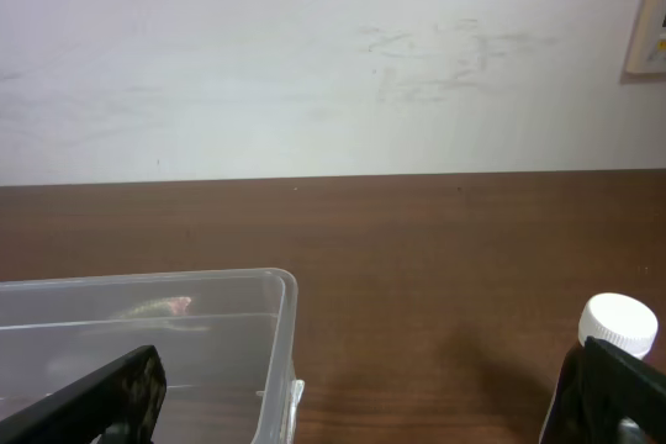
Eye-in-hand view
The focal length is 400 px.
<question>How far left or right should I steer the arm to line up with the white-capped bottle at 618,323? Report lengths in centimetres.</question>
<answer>12.0 cm to the right</answer>
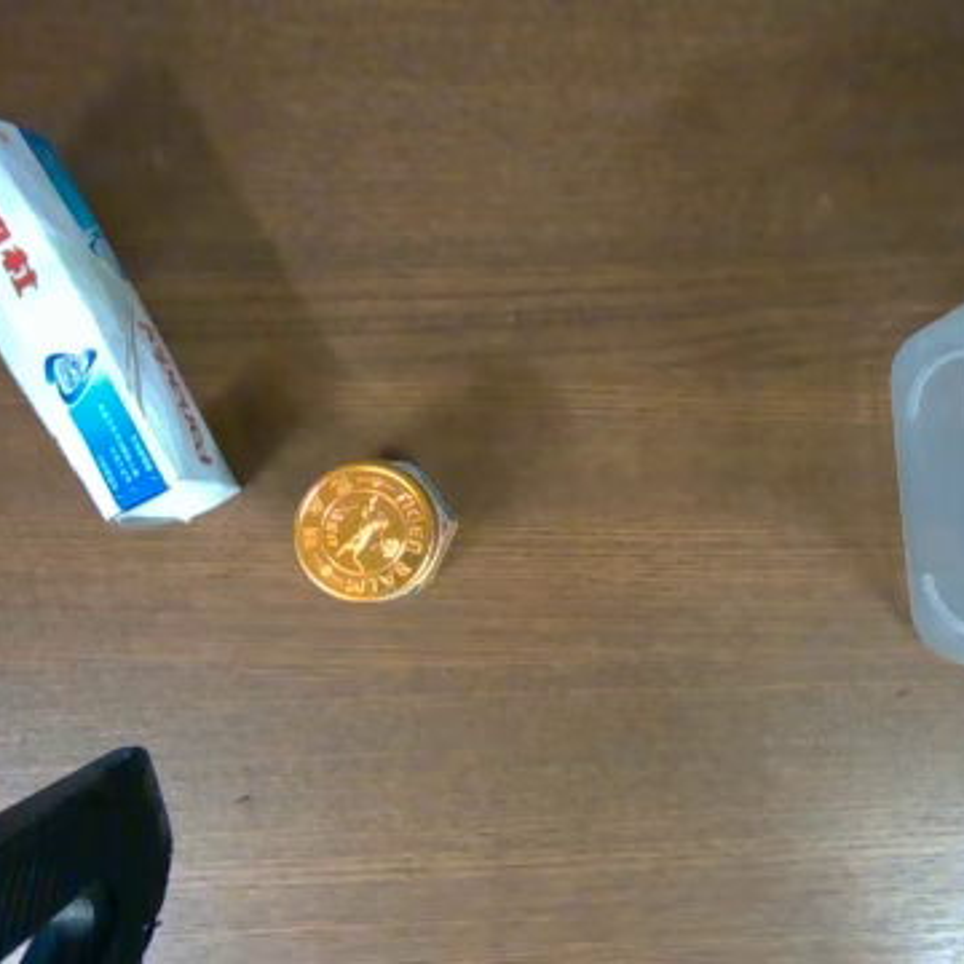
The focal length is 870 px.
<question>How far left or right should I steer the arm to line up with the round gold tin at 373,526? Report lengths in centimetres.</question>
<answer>6.0 cm to the left</answer>
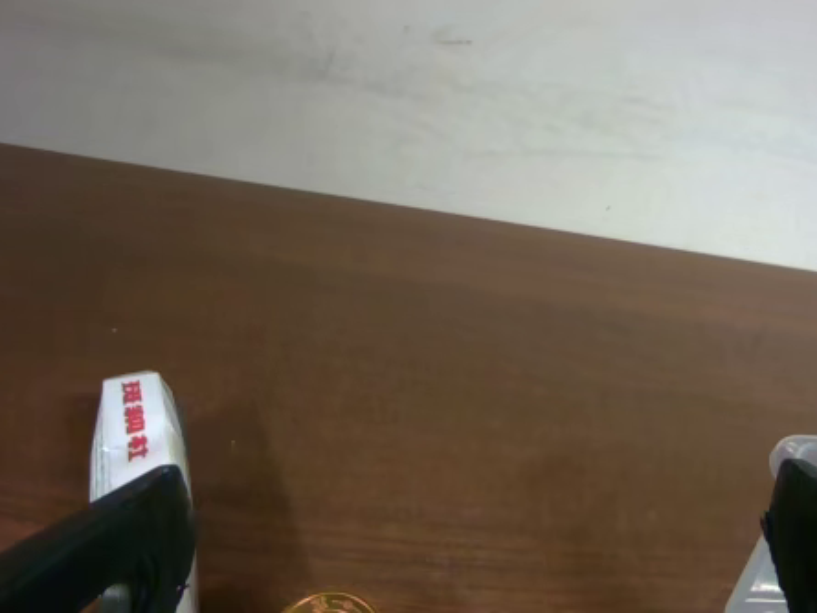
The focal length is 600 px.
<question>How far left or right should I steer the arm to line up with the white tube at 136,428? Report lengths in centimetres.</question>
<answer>15.0 cm to the left</answer>
